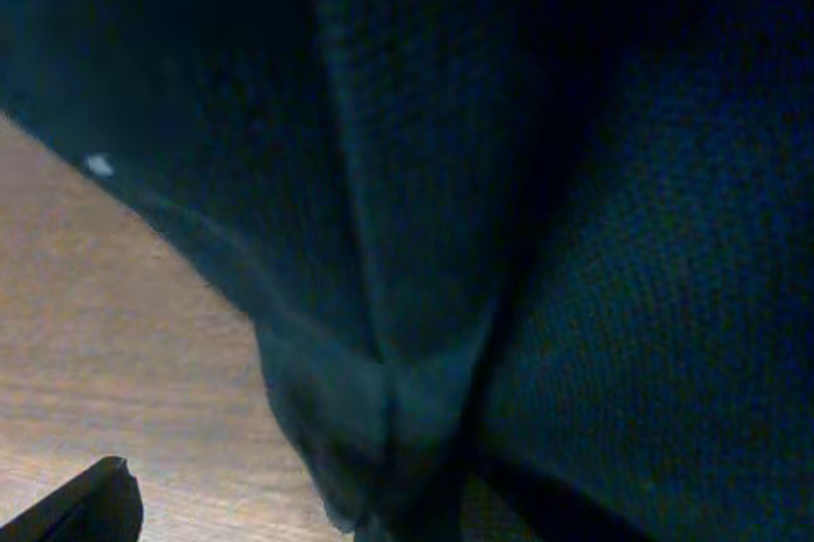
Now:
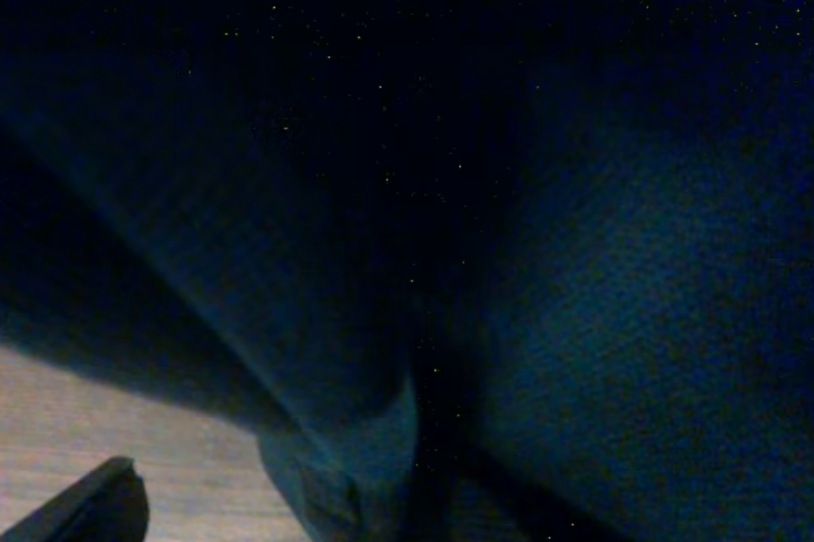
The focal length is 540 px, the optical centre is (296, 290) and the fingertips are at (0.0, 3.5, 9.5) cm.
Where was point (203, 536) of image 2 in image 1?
[223, 460]
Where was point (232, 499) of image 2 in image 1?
[256, 428]
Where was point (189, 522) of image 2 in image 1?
[210, 446]
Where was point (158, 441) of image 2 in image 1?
[177, 366]
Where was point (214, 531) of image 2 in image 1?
[235, 456]
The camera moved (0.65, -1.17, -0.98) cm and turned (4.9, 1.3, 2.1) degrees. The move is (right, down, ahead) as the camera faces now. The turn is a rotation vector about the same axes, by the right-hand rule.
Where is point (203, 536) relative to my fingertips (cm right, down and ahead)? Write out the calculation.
Same point in image 1: (223, 460)
Lens distortion: small
With the camera's turn undone = (223, 460) rotated by (-4.9, -1.3, -2.1) degrees = (215, 516)
Parallax in y = 516 - 536 = -20 px
Pixels from centre = 516 - 290 = 226 px
Depth = (focal length · move down - pixels from centre · move ahead) / parallax = (540 · (-1.17) - 226 · (-0.98)) / (-20) = (-631.8 - (-221.48)) / (-20) = -410.32 / (-20) = 20.5 cm
Right of the camera = (x - centre x) · depth / focal length = (203 - 296) · 20.5 / 540 = -3.5 cm
Down from the camera = (y - centre y) · depth / focal length = (536 - 290) · 20.5 / 540 = 9.3 cm
Offset = (right, down, depth) - fingertips = (-3.5, 9.3, 20.5) - (0.0, 3.5, 9.5) = (-3.5, 5.8, 11.0) cm
Is that point where the fingertips would close? no
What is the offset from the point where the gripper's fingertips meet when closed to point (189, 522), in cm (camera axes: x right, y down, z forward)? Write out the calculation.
Same point in image 1: (210, 446)
Lens distortion: small, but there's too little parallax to triangulate reliably
Depth ≈ 21.2 cm
Right of the camera = (x - centre x) · depth / focal length = (189 - 296) · 21.2 / 540 = -4.2 cm
Down from the camera = (y - centre y) · depth / focal length = (522 - 290) · 21.2 / 540 = 9.1 cm
Offset = (right, down, depth) - fingertips = (-4.2, 9.1, 21.2) - (0.0, 3.5, 9.5) = (-4.2, 5.6, 11.7) cm
Is that point where the fingertips would close? no
